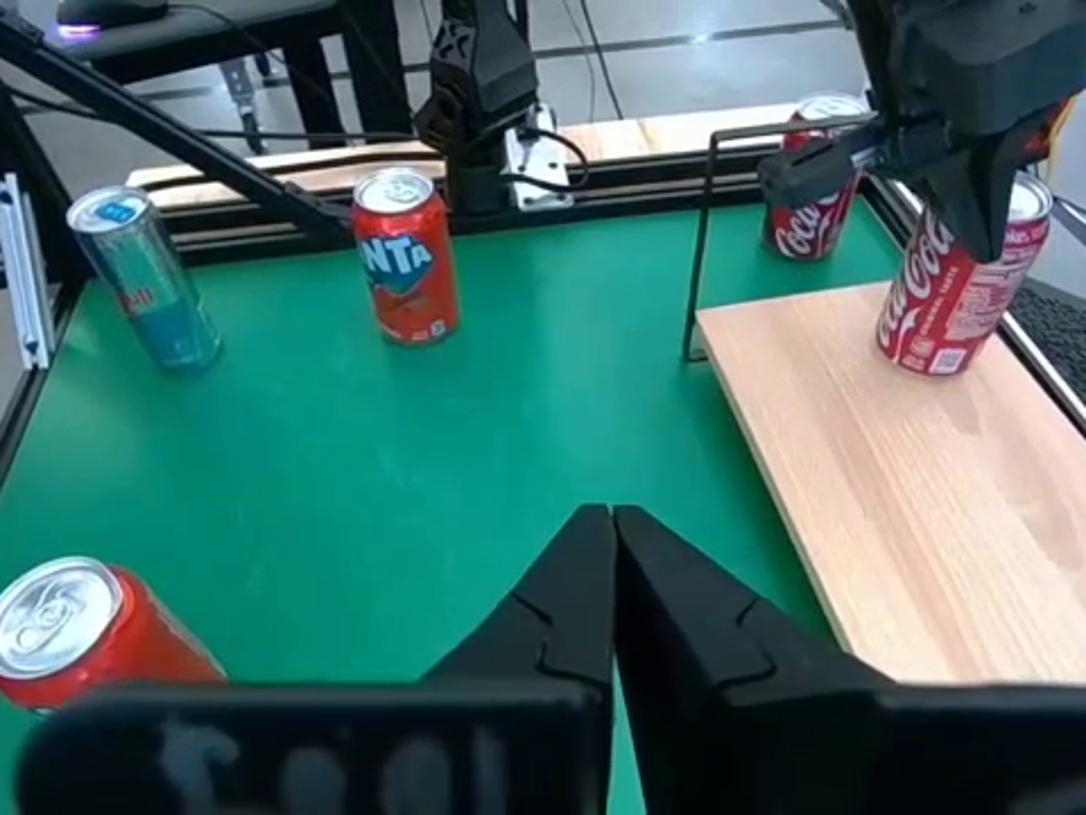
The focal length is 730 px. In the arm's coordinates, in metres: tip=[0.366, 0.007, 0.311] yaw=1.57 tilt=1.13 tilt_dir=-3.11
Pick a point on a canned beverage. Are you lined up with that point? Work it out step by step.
Canned beverage: pixel (953, 293)
Where the gripper would land if lowered vertically: below the image
Gap right in the image ≈ 0.218 m
Gap up in the image ≈ 0.283 m
Image right, in the arm's axes = (cos(yaw), sin(yaw)) = (cos(1.57), sin(1.57)) = (0.001, 1.000)
Image up, in the arm's axes = (-sin(yaw), cos(yaw)) = (-1.000, 0.001)
Move = gap right × image right + gap up × image up = 0.218 × (0.001, 1.000) + 0.283 × (-1.000, 0.001) = (-0.283, 0.218) m
Goal = tip + move = (0.366, 0.007) + (-0.283, 0.218) = (0.083, 0.225) m
Length of the move = √((-0.283)² + 0.218²) = 0.357 m
Lined up (within 0.02 m)? 0.357 ≥ 0.02, so no
